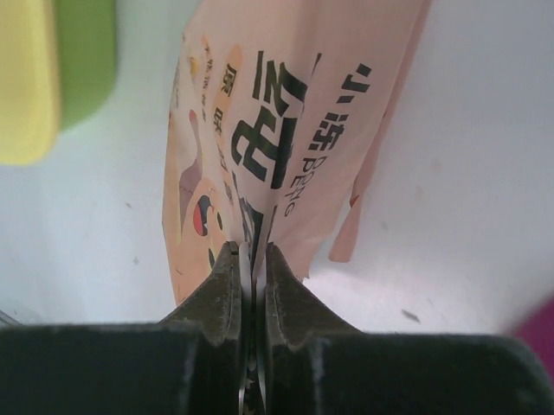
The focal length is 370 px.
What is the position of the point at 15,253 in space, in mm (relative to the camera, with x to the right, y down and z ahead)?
(-364, 64, 497)

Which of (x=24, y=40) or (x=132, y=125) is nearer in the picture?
(x=24, y=40)

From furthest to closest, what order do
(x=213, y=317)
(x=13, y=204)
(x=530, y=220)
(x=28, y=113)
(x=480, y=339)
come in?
(x=13, y=204)
(x=28, y=113)
(x=530, y=220)
(x=213, y=317)
(x=480, y=339)

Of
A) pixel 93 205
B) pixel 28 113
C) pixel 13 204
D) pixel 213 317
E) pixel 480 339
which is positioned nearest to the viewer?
pixel 480 339

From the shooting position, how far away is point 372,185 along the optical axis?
24.5 centimetres

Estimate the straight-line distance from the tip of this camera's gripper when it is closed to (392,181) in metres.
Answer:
0.125

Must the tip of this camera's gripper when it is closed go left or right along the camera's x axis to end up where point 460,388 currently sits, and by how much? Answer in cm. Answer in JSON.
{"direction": "right", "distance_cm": 2.4}

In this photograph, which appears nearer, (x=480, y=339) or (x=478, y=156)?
(x=480, y=339)

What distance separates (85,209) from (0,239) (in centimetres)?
22.2

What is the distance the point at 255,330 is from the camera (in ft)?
0.302

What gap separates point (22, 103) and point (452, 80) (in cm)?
26.1

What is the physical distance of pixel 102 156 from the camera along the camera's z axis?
0.349 meters

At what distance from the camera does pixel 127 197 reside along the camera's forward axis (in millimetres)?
353

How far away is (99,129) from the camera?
0.339 metres

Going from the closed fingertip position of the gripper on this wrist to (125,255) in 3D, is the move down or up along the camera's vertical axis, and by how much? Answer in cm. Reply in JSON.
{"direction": "down", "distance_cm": 3.4}

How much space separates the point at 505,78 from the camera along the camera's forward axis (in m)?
0.195

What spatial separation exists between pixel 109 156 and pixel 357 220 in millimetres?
238

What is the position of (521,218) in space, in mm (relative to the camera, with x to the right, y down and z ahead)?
(136, 6, 214)

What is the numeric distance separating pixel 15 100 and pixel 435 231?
279 millimetres

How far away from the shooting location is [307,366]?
36 millimetres

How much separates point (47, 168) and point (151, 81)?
0.193 metres

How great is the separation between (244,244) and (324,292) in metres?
0.187

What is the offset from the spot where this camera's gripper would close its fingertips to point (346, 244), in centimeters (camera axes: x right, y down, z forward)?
(5.8, 0.9, 11.7)

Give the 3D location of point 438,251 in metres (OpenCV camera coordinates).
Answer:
(0.102, 0.028, 0.241)

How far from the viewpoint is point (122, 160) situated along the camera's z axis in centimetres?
33.9

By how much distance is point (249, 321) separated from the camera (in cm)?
8.8

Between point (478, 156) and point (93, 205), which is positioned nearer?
point (478, 156)
